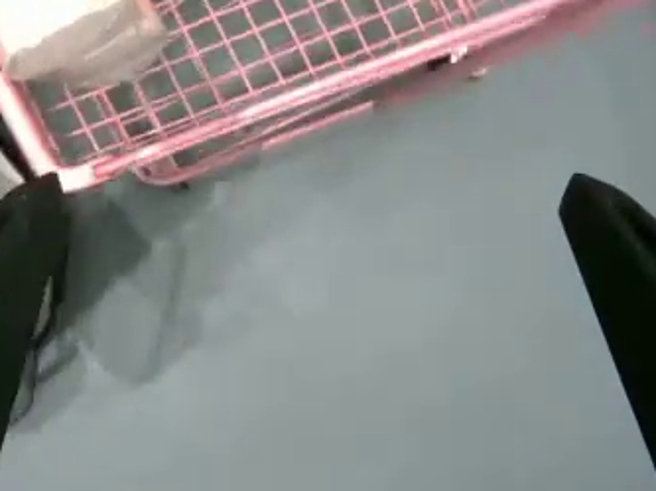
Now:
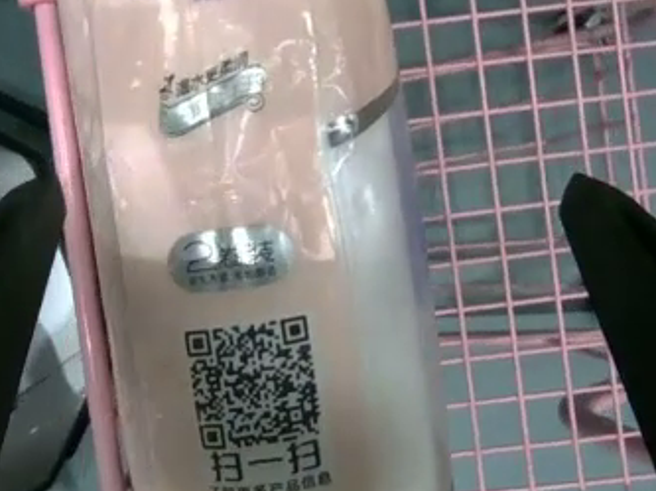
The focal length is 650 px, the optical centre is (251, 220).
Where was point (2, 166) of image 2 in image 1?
out of view
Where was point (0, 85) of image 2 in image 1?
out of view
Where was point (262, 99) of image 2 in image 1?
out of view
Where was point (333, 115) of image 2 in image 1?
out of view
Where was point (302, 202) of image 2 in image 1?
out of view
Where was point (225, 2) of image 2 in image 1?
out of view
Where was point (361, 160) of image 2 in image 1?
out of view
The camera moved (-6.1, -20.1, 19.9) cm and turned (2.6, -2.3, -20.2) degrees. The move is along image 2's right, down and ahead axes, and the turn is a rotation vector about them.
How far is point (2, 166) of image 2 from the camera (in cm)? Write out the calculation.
In image 1: out of view, so can't triangulate
Estimated depth ≈ 66.5 cm
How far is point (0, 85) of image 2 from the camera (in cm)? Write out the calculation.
In image 1: out of view, so can't triangulate
Estimated depth ≈ 80.6 cm
